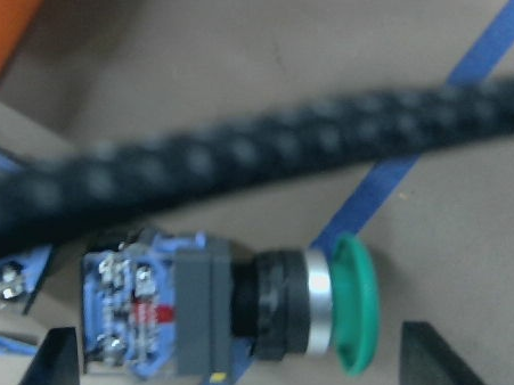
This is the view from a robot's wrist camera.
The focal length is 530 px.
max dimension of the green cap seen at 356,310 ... 3.9 centimeters
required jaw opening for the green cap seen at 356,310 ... 1.2 centimeters
